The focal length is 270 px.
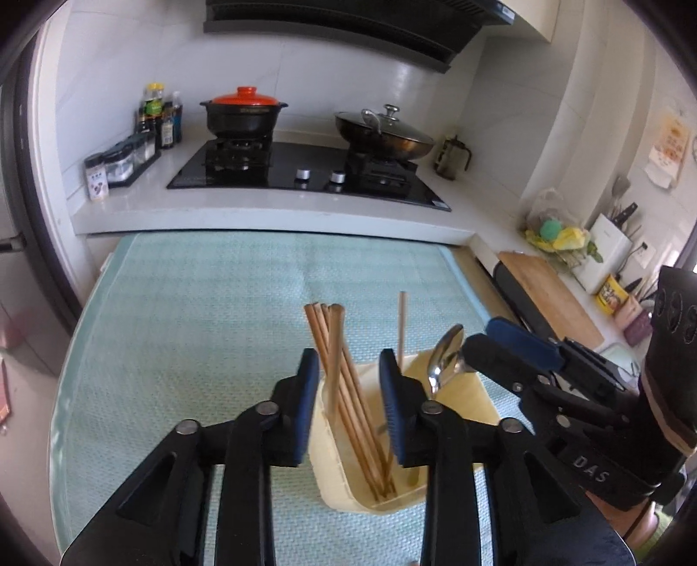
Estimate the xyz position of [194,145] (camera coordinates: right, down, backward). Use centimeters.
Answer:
(-52.5, -49.2, -72.4)

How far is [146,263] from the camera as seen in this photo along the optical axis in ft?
1.294

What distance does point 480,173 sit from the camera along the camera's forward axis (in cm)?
87.7

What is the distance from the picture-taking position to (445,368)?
24.3cm

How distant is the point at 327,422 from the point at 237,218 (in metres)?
0.442

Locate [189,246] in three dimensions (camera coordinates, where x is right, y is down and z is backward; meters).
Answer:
(-0.303, -0.079, -0.452)

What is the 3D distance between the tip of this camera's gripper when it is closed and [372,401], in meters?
0.127

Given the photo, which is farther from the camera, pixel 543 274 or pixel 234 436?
pixel 543 274

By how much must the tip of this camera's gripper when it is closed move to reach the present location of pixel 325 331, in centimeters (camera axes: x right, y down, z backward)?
(-1.6, -0.2, -7.3)

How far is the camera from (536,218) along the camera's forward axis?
0.697 m

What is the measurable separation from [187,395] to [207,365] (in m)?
0.051

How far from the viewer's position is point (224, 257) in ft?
1.488

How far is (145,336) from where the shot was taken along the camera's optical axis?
303 mm

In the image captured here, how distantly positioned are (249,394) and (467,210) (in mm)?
778

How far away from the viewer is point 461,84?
821 mm

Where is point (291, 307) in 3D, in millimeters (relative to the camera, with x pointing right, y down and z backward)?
(-85, 30, -414)

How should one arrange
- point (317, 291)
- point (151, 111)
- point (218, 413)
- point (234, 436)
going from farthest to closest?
point (151, 111)
point (317, 291)
point (218, 413)
point (234, 436)

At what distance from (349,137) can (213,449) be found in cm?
77.3

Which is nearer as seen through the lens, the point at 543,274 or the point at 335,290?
the point at 335,290

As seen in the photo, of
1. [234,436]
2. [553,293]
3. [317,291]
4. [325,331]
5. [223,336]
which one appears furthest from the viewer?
[553,293]

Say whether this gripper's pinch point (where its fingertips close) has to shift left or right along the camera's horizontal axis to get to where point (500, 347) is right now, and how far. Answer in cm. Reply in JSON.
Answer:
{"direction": "right", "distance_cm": 8.0}

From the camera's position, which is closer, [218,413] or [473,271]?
[218,413]

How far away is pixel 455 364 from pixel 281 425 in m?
0.211

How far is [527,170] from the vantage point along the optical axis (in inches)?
26.33

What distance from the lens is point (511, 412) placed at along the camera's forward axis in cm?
34.6

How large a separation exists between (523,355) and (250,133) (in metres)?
0.741

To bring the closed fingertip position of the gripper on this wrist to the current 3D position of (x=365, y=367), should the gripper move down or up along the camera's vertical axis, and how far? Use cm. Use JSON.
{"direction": "down", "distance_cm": 3.5}
